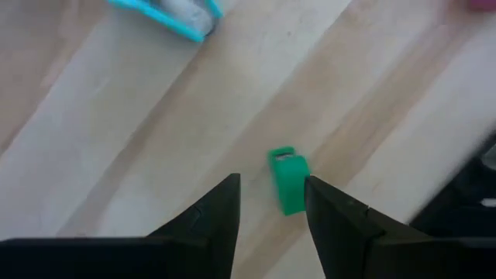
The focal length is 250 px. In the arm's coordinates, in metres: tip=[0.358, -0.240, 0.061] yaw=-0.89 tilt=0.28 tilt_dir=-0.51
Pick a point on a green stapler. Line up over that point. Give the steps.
Green stapler: pixel (288, 180)
Going straight down, the gripper lands at: (249, 158)
Offset right in the image: about 0.016 m
Offset up in the image: about -0.008 m
Image right, in the arm's axes = (cos(yaw), sin(yaw)) = (cos(-0.89), sin(-0.89)) = (0.629, -0.777)
Image up, in the arm's axes = (-sin(yaw), cos(yaw)) = (0.777, 0.629)
Move = offset right * image right + offset up * image up = 0.016 * (0.629, -0.777) + (-0.008) * (0.777, 0.629) = (0.004, -0.017) m
Target = tip + move = (0.358, -0.240) + (0.004, -0.017) = (0.362, -0.257) m
Length of the move = sqrt(0.004^2 + (-0.017)^2) = 0.017 m
Lined up to begin with (within 0.02 m)? 0.017 < 0.02, so yes
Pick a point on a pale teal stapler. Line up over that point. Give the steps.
Pale teal stapler: pixel (174, 14)
Going straight down, the gripper lands at: (249, 158)
Offset right in the image: about -0.037 m
Offset up in the image: about 0.075 m
Image right, in the arm's axes = (cos(yaw), sin(yaw)) = (cos(-0.89), sin(-0.89)) = (0.629, -0.777)
Image up, in the arm's axes = (-sin(yaw), cos(yaw)) = (0.777, 0.629)
Move = offset right * image right + offset up * image up = -0.037 * (0.629, -0.777) + 0.075 * (0.777, 0.629) = (0.035, 0.076) m
Target = tip + move = (0.358, -0.240) + (0.035, 0.076) = (0.393, -0.164) m
Length of the move = sqrt(0.035^2 + 0.076^2) = 0.084 m
Lined up to begin with (within 0.02 m)? 0.084 >= 0.02, so no
